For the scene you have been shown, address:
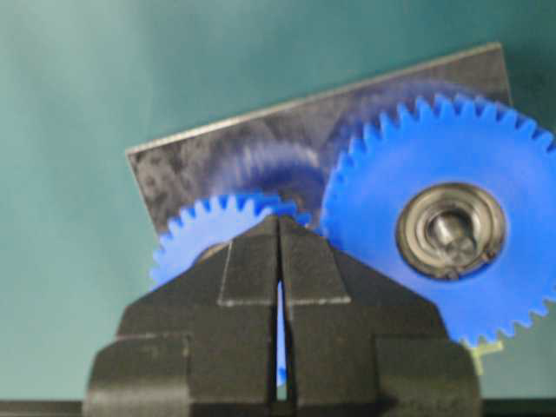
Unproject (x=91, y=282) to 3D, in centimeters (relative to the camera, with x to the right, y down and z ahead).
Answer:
(-8.8, 3.2, 27.3)

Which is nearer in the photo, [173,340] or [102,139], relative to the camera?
[173,340]

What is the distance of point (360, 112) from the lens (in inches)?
8.34

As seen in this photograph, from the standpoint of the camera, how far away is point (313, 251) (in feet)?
0.403

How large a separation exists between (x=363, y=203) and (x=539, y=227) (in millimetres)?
55

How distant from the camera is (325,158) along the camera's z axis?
0.715 feet

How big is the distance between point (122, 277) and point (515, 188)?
0.180 meters

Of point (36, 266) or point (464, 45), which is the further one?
point (36, 266)

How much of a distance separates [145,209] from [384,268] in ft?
0.396

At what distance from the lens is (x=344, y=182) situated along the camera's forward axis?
0.177m

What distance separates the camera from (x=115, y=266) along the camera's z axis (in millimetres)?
268

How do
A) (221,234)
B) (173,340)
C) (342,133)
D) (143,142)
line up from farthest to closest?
(143,142) → (342,133) → (221,234) → (173,340)

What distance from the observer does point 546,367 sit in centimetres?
26.3

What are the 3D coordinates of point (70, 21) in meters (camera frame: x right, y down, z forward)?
(-0.085, -0.081, 0.234)

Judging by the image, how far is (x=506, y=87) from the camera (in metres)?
0.204

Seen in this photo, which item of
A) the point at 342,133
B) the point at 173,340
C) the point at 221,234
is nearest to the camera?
the point at 173,340

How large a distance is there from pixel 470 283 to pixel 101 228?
0.165 metres

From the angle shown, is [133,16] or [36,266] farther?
[36,266]

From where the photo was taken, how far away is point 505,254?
0.179 metres

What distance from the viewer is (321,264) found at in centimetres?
11.4

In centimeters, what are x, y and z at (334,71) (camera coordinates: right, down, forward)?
(2.4, -5.8, 22.7)

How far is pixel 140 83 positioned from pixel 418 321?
186mm

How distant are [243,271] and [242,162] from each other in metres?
0.117
